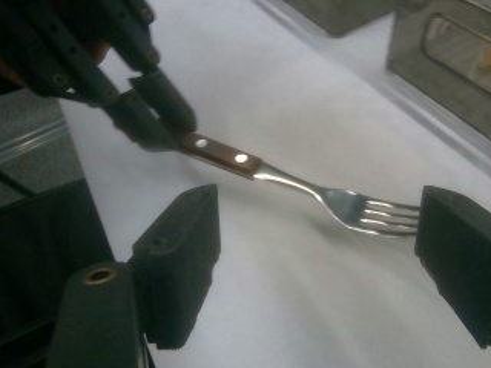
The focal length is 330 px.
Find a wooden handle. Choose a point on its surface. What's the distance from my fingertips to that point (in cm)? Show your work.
Where the fingertips would meet: at (314, 203), depth ≈ 11.2 cm
Wooden handle: at (198, 146), depth ≈ 20.0 cm
Ahead = object depth - fingertip depth = 20.0 - 11.2 = 8.8 cm
Right of the fingertips ≈ -6.2 cm
Down from the fingertips ≈ -2.9 cm
Total distance = √(ahead² + right² + down²) = √(8.8² + (-6.2)² + (-2.9)²) = 11.1 cm
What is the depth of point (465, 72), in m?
0.27
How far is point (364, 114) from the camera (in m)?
0.25
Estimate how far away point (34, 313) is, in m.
0.23
